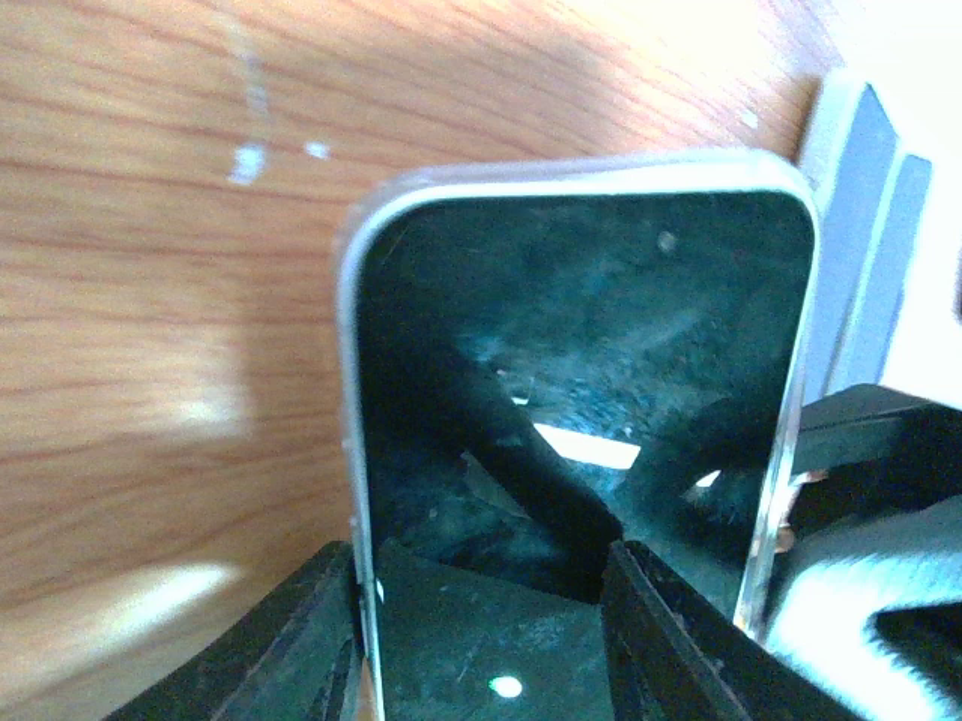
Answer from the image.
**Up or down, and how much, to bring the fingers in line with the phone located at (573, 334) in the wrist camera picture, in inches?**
1.6 inches up

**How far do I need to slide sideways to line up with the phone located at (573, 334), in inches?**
0.5 inches to the right

